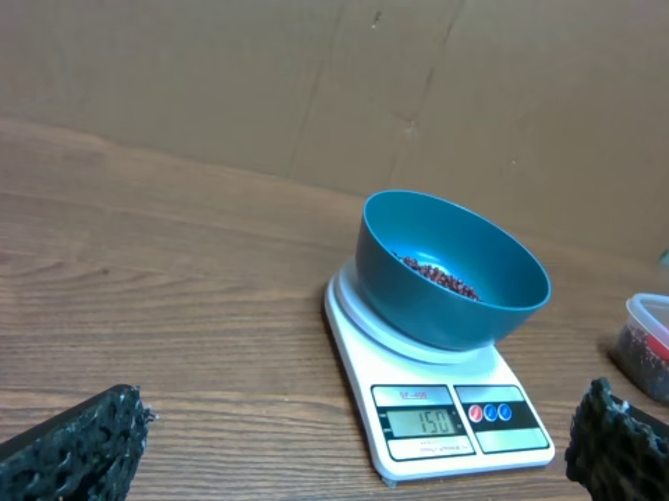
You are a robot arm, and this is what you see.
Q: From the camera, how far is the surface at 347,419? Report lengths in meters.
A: 0.313 meters
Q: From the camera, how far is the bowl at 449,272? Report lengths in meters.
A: 0.445 meters
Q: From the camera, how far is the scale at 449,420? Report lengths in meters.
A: 0.318 meters
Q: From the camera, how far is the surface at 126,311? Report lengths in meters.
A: 0.333 meters
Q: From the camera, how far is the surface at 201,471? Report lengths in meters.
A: 0.252 meters
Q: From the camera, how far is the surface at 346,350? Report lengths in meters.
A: 0.343 meters
